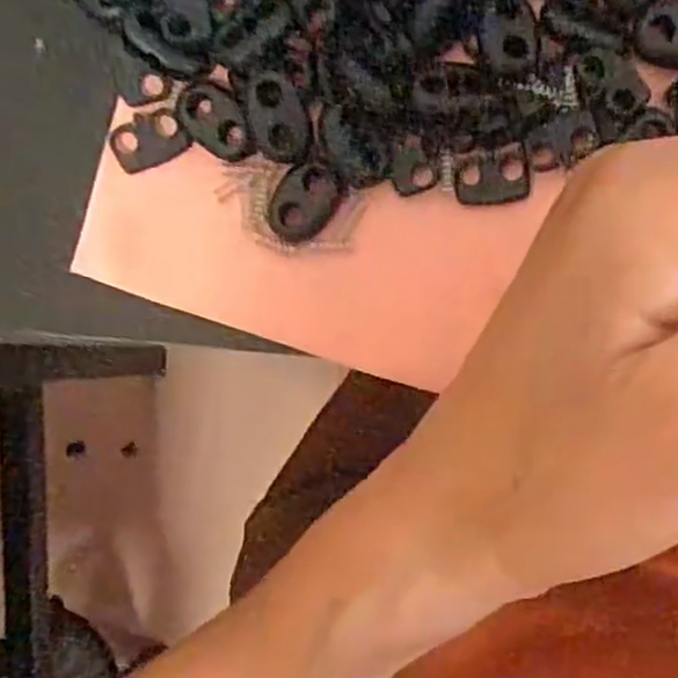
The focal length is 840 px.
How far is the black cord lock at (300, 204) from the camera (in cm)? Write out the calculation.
Endpoints: (328, 169), (277, 237)
Real size: about 2.1 cm
Size in pixels = sqrt((328 - 277)^2 + (237 - 169)^2) = 85 px
Distance from the camera = focal length * real size / size in pixels = 840 * 2.1 / 85 = 20.8 cm
